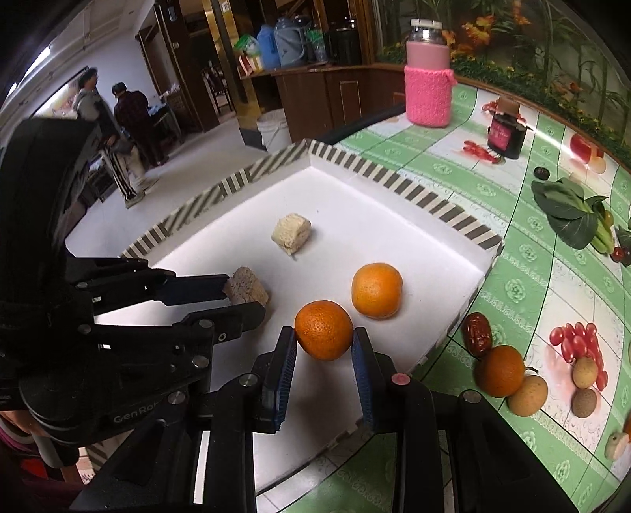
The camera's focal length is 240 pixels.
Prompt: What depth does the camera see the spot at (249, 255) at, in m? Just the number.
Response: 0.200

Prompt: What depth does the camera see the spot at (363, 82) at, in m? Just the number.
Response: 1.008

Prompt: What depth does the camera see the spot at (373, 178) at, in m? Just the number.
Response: 0.206

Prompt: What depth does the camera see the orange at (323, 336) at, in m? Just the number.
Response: 0.109

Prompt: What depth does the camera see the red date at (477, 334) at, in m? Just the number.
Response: 0.123

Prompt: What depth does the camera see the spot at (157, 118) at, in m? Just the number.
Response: 2.408

